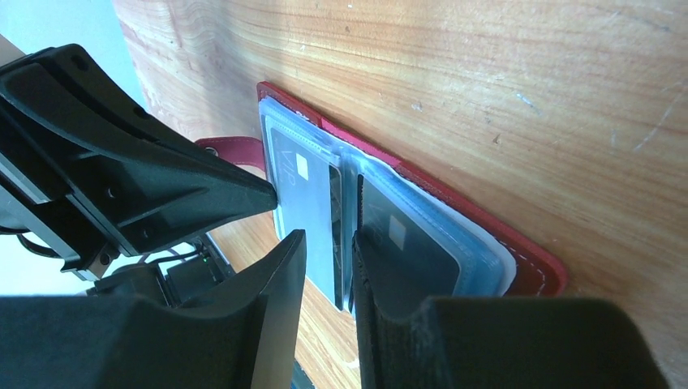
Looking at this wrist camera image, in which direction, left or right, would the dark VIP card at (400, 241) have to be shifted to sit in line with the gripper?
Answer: left
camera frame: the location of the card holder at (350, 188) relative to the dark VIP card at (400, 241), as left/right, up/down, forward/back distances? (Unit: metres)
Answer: left: 0.017 meters, up: 0.018 meters and forward: 0.017 meters
